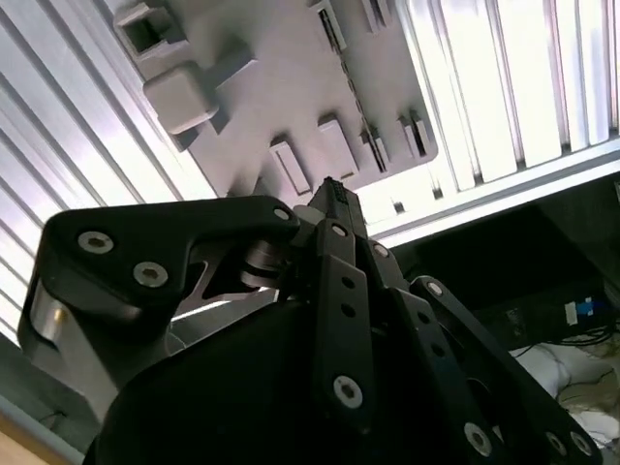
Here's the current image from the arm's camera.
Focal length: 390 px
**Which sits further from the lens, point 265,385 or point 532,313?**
point 532,313

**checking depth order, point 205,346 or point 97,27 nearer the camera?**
point 205,346

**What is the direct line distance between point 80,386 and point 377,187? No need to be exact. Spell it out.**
thirteen inches

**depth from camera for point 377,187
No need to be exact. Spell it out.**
fifteen inches

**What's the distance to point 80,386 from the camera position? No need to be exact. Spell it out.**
three inches

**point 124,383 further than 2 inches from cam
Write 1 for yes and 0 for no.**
1

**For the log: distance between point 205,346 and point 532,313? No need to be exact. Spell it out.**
forty-six inches

